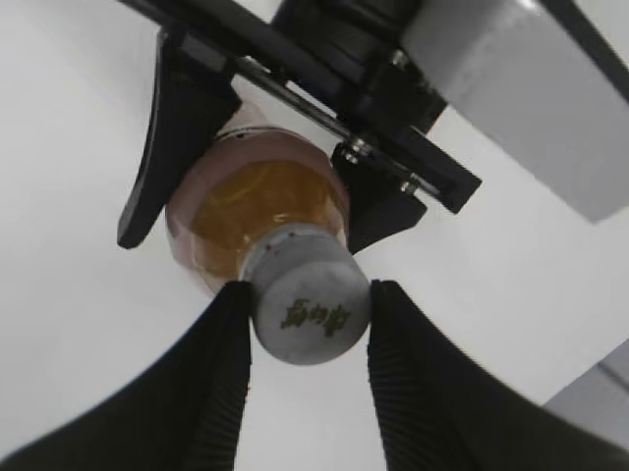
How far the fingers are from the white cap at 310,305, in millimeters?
11 mm
